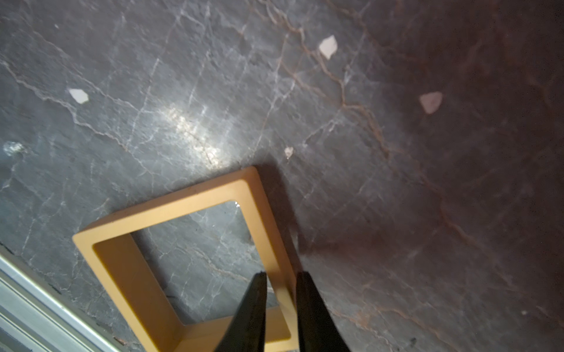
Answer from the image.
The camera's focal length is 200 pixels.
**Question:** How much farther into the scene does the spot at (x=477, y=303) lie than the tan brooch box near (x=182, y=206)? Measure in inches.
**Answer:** around 1.1 inches

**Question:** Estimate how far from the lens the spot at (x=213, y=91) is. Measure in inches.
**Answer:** around 3.5 inches

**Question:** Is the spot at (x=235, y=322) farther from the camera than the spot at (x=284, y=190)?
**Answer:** no

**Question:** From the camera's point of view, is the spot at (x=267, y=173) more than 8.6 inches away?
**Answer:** no

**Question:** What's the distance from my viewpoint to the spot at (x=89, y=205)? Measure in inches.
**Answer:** around 4.3 inches

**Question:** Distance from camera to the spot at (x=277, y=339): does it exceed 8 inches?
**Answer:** no

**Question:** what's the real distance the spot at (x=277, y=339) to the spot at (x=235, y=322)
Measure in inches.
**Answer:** around 2.0 inches

